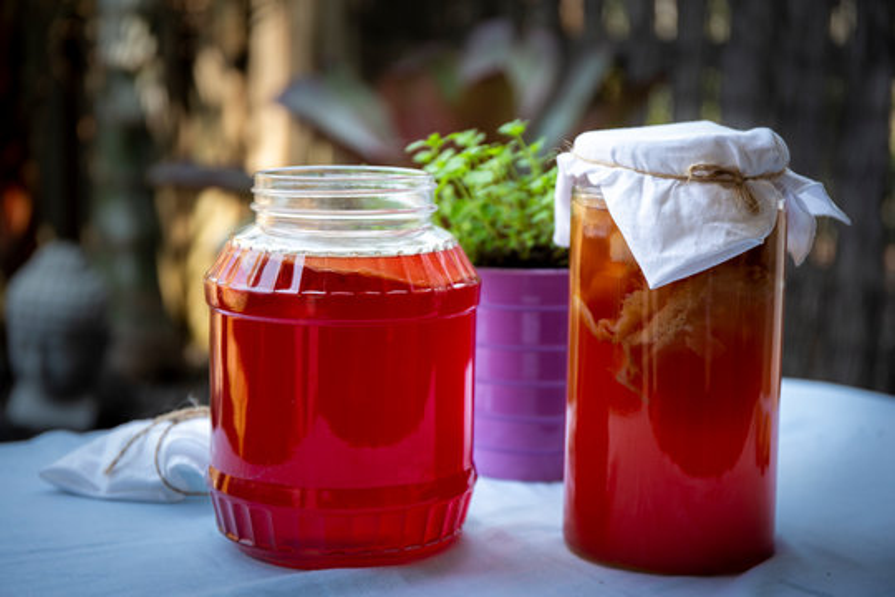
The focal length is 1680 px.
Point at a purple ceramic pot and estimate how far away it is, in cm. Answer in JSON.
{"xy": [521, 373], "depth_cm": 121.2}
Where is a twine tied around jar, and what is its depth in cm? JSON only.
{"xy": [706, 176], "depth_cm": 100.5}
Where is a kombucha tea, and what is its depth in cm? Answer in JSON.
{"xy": [670, 407], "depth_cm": 102.5}
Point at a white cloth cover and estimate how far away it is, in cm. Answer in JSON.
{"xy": [683, 204], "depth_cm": 100.5}
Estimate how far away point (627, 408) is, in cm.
103.8
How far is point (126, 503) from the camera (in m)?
1.17
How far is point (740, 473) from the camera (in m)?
1.04
